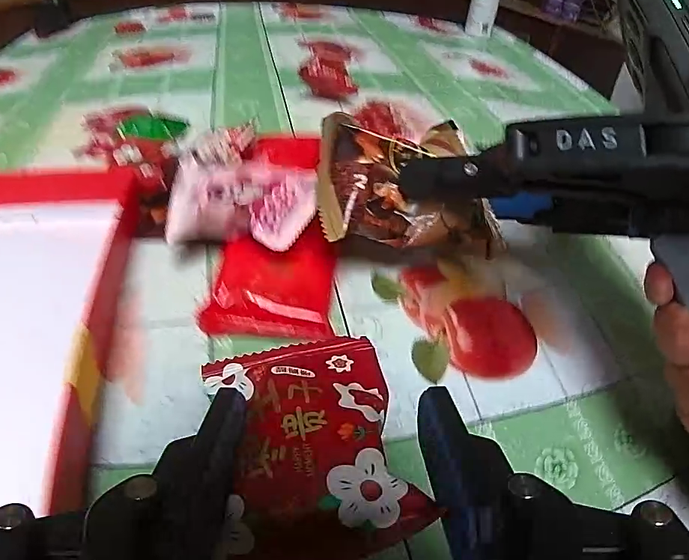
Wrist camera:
[INFO] true distance the spot at (276, 536) to the spot at (281, 58): 0.469 metres
[INFO] closest to lens, the spot at (276, 536) or the spot at (281, 58): the spot at (276, 536)
[INFO] deeper object, the spot at (298, 361) vs the spot at (656, 443): the spot at (656, 443)
[INFO] farther from viewpoint the spot at (272, 281) vs the spot at (114, 538): the spot at (272, 281)
[INFO] measured depth of the spot at (601, 416): 0.187 metres
